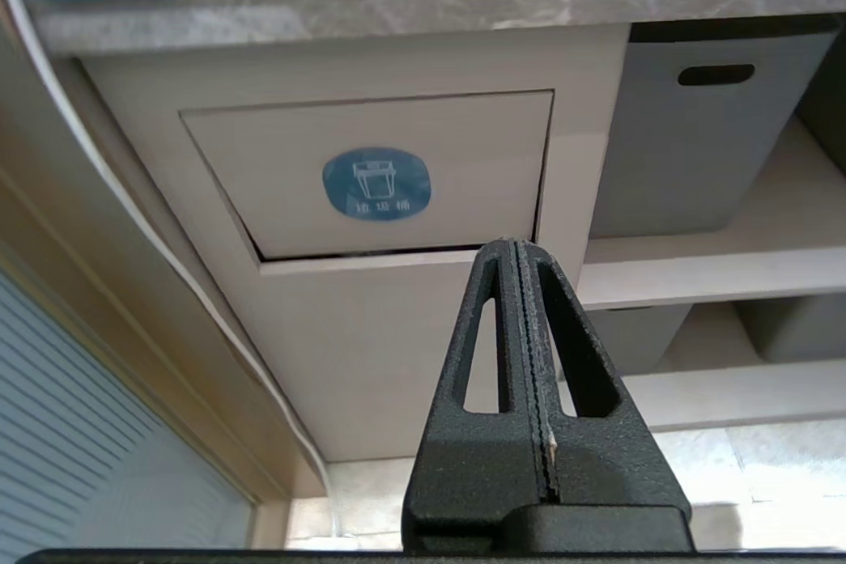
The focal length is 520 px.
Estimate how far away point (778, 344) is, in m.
1.00
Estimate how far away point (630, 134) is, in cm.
58.2
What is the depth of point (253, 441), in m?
0.73
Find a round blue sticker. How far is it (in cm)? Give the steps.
Pixel: (376, 176)
Edge pixels: (324, 184), (430, 184)
Span in the image = 430 - 324 = 106 px
Actual span ~ 9.5 cm
Distance from the camera = focal length * actual span / span in the image = 520 * 9.5 / 106 = 46.6 cm
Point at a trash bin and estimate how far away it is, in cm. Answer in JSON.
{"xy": [717, 73], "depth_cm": 54.4}
